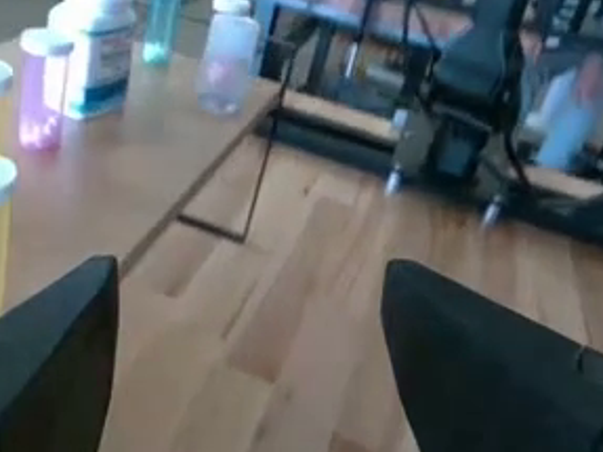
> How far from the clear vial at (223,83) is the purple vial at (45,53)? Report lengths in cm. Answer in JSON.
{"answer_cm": 14.3}
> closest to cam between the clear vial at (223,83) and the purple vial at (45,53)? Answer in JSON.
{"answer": "purple vial"}
